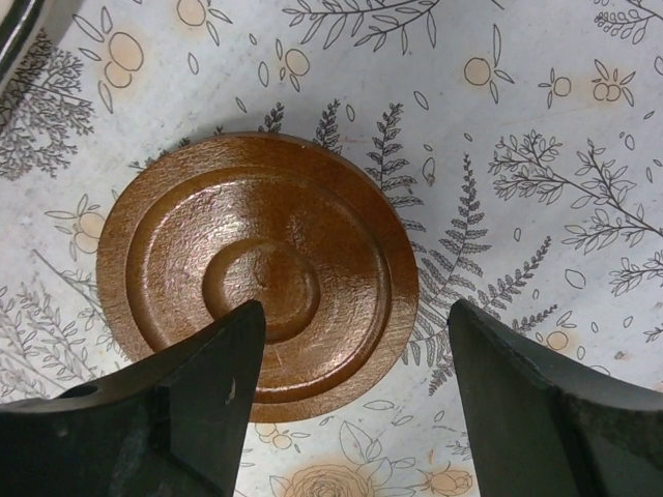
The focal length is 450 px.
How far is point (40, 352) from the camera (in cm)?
17.6
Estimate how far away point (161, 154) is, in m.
0.15
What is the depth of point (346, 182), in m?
0.14
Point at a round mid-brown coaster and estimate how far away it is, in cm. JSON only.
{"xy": [252, 217], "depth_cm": 14.7}
